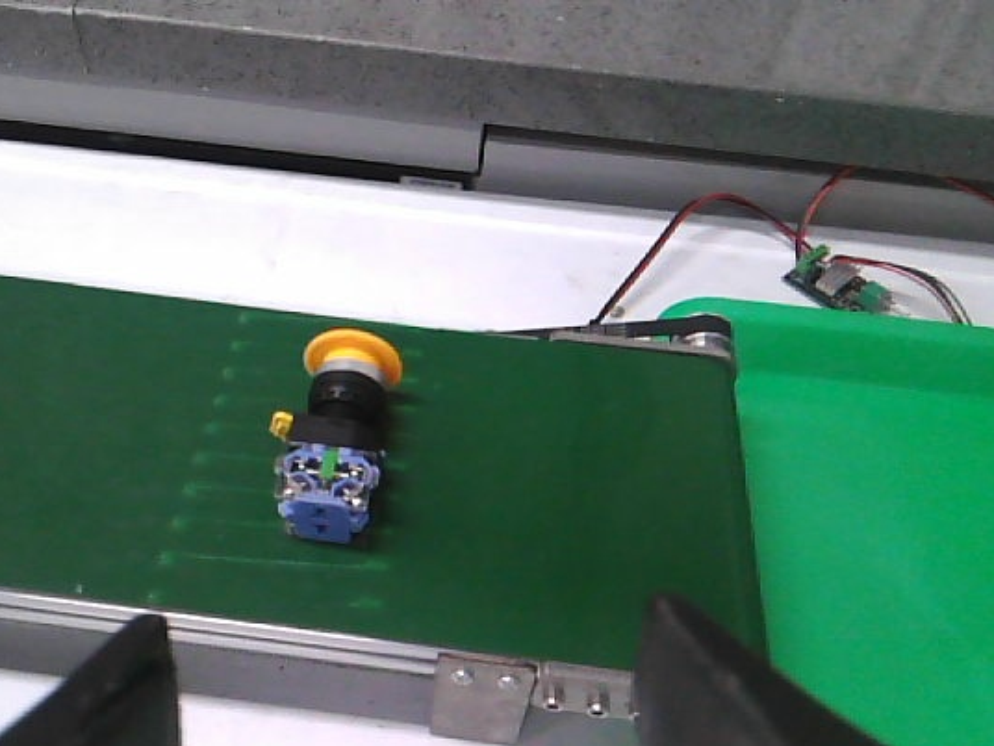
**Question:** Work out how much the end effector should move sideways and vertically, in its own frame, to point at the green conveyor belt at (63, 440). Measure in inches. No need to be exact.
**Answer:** The gripper should go 5 in to the left and 2 in down.

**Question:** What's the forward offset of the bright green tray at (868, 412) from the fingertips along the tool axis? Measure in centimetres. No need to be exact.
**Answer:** It's 34 cm.

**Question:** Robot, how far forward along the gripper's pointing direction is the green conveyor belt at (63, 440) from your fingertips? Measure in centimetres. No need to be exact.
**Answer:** About 23 cm.

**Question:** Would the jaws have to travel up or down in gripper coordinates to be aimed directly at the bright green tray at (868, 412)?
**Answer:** In the gripper frame, the vertical direction toward the bright green tray at (868, 412) is down.

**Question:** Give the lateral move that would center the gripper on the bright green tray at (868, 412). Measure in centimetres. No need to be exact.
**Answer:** Maybe 23 cm to the right.

